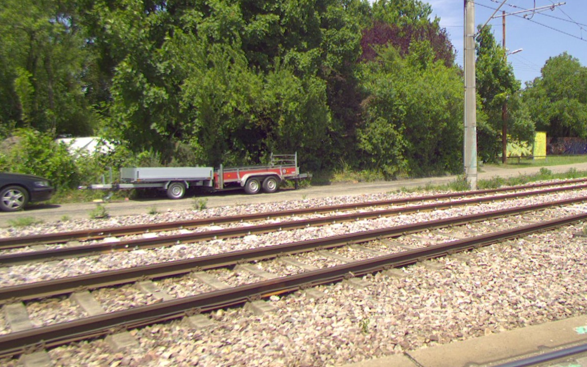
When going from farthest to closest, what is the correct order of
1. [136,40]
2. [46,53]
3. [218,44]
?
[46,53]
[136,40]
[218,44]

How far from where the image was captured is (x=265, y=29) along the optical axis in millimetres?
19002

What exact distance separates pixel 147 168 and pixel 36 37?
7359 mm

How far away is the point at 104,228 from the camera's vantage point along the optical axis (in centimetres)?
1013

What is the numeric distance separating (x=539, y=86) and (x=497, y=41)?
4130 centimetres

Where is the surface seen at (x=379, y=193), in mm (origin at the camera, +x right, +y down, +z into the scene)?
(2620, 309, 15166)

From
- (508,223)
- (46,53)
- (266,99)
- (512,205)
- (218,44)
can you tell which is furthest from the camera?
(46,53)

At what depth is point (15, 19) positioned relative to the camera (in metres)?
17.6

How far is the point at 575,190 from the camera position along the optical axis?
643 inches

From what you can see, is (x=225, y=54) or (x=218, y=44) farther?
(x=225, y=54)

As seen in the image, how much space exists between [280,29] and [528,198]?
11052mm

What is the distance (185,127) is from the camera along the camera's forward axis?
59.8 feet

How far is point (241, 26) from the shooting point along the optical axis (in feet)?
62.0

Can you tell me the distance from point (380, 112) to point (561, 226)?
15328 mm

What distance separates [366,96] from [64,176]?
43.3 feet

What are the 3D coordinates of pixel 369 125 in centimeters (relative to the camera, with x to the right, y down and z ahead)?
(350, -253, 2283)

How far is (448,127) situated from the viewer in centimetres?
2577

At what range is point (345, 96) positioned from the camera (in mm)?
22402

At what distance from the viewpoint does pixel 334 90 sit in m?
21.8

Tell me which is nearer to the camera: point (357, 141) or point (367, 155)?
point (357, 141)

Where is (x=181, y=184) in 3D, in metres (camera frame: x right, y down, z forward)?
(-3.30, 0.01, 15.70)

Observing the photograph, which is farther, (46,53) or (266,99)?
(46,53)

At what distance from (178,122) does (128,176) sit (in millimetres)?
3664
